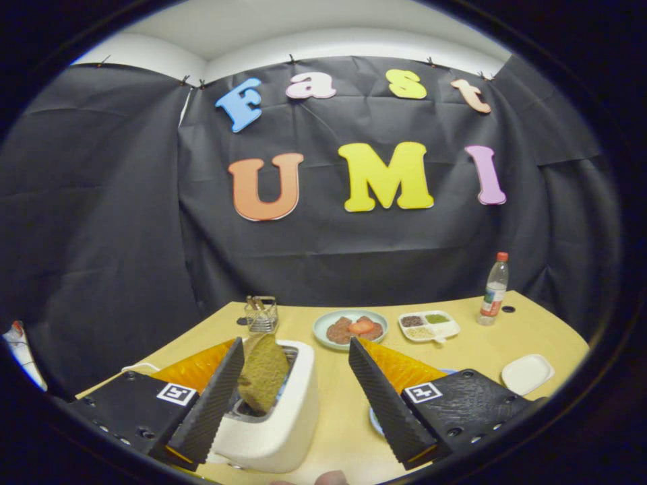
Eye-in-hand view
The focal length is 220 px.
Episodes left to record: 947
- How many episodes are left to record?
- 947 episodes
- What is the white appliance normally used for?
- It is normally used for toasting slices of bread.
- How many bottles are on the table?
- One bottle
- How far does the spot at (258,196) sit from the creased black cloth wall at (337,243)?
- Approximately 37.5 cm.
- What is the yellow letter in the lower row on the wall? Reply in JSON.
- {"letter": "M"}
